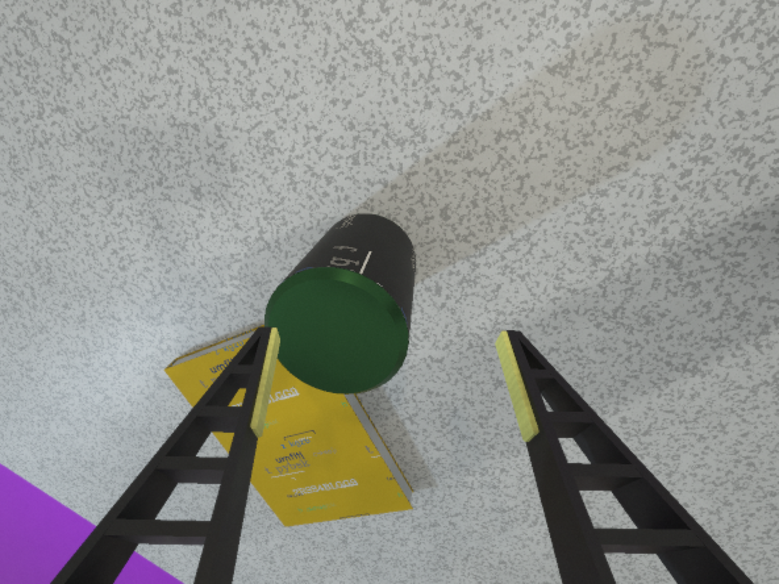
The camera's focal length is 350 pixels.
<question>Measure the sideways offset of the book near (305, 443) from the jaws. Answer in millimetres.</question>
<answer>61 millimetres left.</answer>
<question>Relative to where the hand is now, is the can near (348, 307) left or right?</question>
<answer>Left.</answer>
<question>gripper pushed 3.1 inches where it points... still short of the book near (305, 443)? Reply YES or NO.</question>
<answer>NO.</answer>
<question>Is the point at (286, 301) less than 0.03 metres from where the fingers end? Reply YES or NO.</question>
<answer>NO.</answer>
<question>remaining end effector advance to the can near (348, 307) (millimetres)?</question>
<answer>30 millimetres.</answer>
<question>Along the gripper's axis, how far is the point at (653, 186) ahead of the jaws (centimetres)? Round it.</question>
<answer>12 centimetres.</answer>
